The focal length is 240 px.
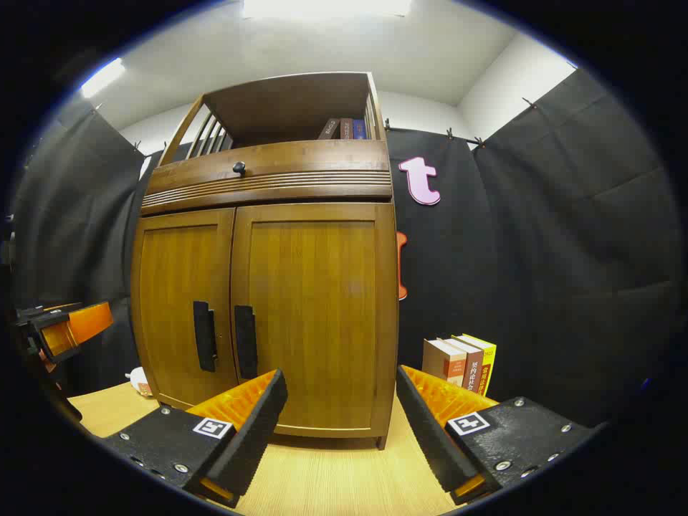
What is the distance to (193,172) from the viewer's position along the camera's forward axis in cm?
38.9

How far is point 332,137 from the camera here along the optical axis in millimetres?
617

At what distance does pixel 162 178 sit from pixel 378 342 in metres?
0.613

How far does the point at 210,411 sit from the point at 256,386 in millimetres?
40

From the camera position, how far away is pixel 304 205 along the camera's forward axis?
0.361 meters

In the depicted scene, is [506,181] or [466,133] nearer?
[506,181]

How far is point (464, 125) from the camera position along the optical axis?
1606 mm

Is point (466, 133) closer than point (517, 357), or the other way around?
point (517, 357)

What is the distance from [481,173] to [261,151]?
1119mm

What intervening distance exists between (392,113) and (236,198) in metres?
1.899

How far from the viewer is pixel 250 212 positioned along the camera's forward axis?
14.34 inches

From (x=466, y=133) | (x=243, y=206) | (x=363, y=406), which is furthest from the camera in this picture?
(x=466, y=133)

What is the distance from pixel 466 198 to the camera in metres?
0.917

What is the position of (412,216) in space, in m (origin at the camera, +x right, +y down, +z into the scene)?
(0.281, -0.193, 0.900)

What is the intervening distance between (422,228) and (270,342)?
0.769 m

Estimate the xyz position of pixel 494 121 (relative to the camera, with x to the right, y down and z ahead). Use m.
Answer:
(1.172, -1.205, 1.180)

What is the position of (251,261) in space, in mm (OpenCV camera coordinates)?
(-152, 7, 354)

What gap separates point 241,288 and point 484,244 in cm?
95.0

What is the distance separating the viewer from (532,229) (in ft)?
2.228

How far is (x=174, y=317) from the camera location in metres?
0.345

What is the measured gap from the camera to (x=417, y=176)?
3.047 feet

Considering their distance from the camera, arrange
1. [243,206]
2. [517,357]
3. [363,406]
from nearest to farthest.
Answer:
[363,406]
[243,206]
[517,357]

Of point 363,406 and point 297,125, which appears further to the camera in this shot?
point 297,125
